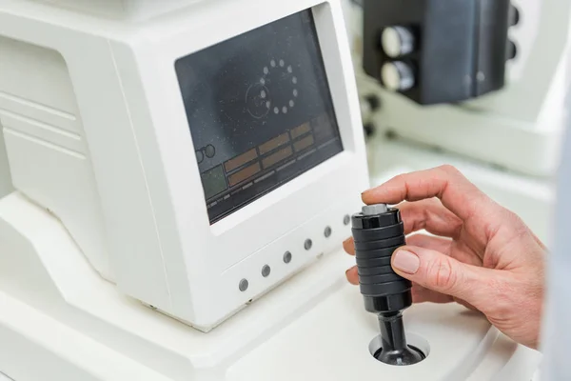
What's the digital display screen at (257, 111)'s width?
11.1 cm.

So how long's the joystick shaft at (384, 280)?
9.8 cm.

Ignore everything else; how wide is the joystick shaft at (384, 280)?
2.9 cm.

